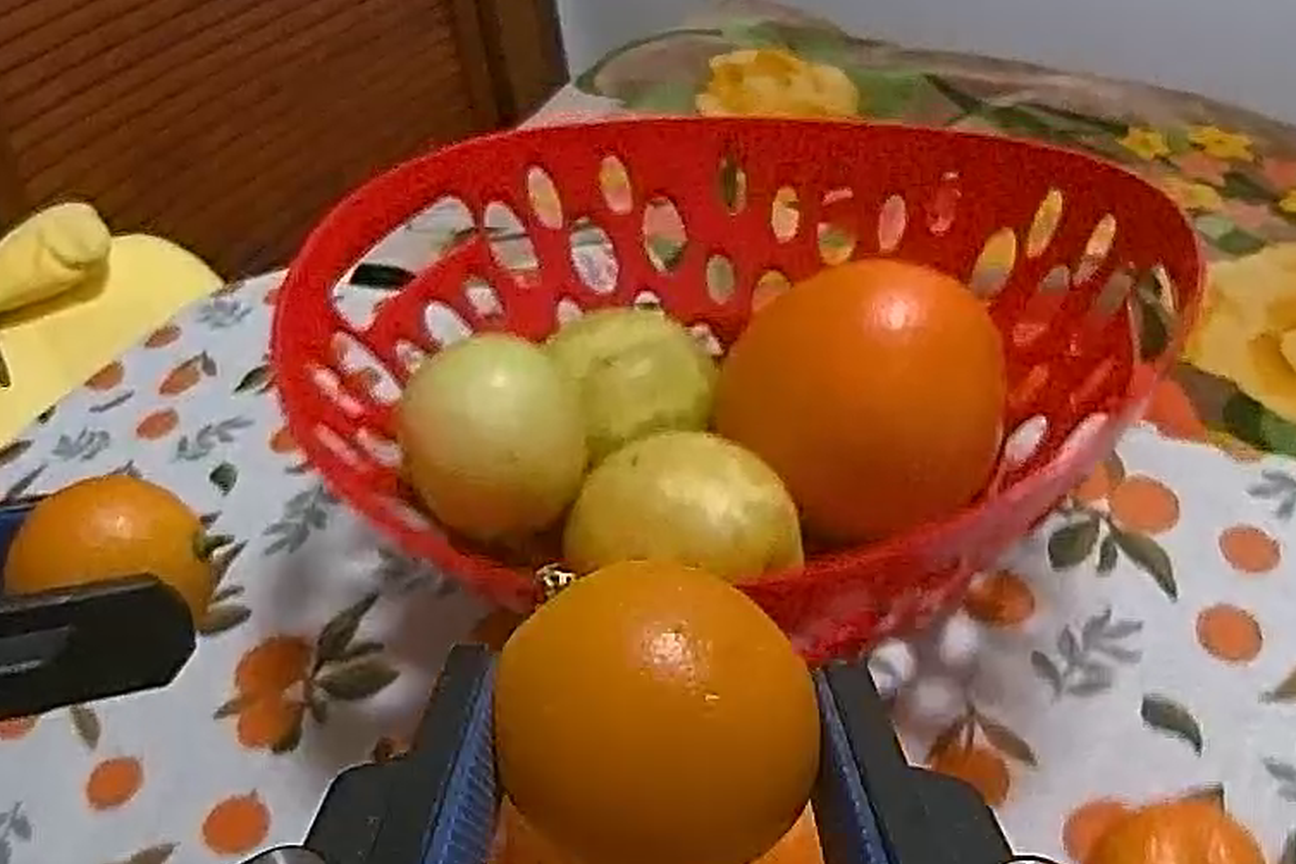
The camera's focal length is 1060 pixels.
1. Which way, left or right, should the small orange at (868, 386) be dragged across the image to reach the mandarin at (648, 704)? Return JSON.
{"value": "left"}
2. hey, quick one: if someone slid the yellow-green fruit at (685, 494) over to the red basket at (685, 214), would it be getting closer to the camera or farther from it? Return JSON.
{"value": "farther"}
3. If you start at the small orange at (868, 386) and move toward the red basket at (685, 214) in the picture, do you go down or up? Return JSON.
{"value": "up"}
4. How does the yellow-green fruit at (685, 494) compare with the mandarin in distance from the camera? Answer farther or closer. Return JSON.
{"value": "farther"}
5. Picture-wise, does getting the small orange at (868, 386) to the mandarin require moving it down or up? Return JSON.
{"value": "down"}
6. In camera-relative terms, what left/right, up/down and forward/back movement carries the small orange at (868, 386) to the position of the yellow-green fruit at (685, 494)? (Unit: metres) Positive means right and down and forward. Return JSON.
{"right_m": -0.048, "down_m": 0.027, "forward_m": -0.015}
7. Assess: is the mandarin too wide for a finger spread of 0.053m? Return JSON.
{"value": false}
